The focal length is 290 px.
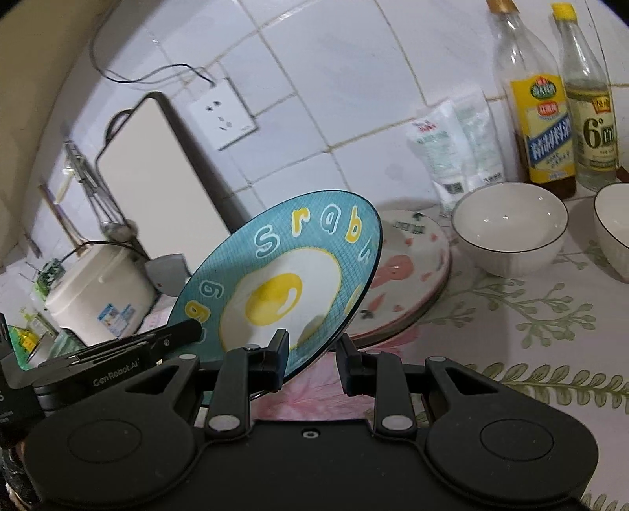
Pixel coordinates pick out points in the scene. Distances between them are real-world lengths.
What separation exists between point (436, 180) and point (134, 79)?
1.701 ft

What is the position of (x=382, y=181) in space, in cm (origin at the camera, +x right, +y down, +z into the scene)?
(10.7, -13.4, 40.4)

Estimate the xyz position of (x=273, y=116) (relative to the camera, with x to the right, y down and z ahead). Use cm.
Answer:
(-5.2, -22.6, 37.6)

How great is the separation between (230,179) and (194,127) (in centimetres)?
11.3

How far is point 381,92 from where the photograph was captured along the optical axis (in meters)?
0.316

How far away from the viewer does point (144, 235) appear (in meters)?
0.570

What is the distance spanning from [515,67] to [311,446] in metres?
0.372

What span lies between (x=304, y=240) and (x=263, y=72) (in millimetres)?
278

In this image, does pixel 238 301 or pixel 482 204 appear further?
pixel 482 204

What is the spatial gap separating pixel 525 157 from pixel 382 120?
0.640 ft

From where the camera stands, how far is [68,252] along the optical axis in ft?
2.731

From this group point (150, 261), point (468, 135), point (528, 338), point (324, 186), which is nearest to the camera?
point (528, 338)

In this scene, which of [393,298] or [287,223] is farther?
[393,298]

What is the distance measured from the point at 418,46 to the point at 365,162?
186 millimetres

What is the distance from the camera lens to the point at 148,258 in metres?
0.633

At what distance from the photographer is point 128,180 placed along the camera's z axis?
1.610 ft

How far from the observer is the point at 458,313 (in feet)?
0.812

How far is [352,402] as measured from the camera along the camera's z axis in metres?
0.236

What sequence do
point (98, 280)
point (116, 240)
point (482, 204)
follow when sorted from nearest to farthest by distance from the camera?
1. point (482, 204)
2. point (98, 280)
3. point (116, 240)

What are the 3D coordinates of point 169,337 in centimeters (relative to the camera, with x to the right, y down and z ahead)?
(-10.2, 4.7, 19.2)

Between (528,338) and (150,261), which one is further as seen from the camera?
(150,261)

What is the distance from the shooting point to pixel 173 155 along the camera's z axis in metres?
0.424

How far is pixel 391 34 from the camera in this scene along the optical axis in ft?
0.840
